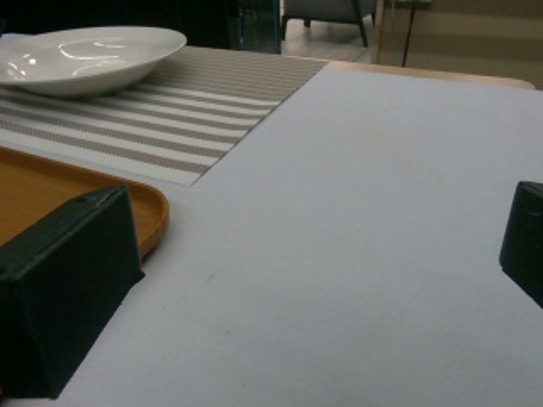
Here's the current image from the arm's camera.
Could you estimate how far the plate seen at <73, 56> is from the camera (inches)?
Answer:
18.0in.
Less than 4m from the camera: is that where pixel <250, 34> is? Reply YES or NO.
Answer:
YES.
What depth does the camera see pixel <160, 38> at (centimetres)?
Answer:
44.9cm.
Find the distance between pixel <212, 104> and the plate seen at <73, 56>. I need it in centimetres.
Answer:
22.5cm.
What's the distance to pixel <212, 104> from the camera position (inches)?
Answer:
14.0in.
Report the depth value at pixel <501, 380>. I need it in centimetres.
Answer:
12.9cm.
